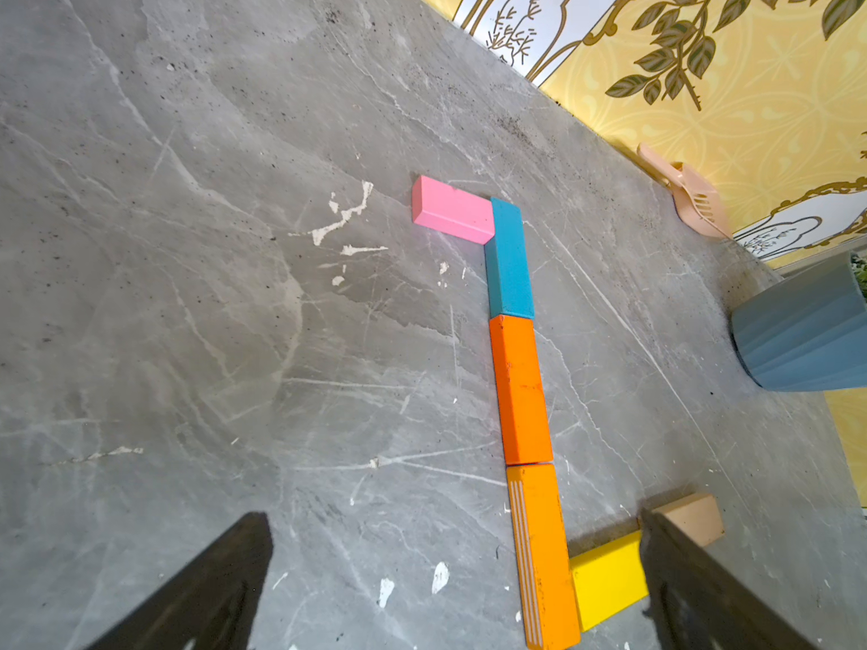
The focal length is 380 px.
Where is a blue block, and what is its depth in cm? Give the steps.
Pixel: (507, 255)
Edges: (502, 201), (512, 315)
Apparent size = sqrt((512 - 502)^2 + (315 - 201)^2) = 114 px
Actual size: about 8.8 cm
Distance from the camera = focal length * actual size / apparent size = 380 * 8.8 / 114 = 29.3 cm
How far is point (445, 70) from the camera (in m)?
0.33
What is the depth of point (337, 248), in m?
0.22
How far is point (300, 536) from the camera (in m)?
0.17
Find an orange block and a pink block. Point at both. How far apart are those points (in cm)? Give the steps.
Orange block: at (522, 407), depth: about 23.9 cm
Pink block: at (446, 209), depth: about 25.9 cm
Gap across the image: about 13.1 cm
Depth gap = 25.9 - 23.9 = 2.0 cm
Total distance = sqrt(gap across the image^2 + depth gap^2) = sqrt(13.1^2 + 2.0^2) = 13.3 cm
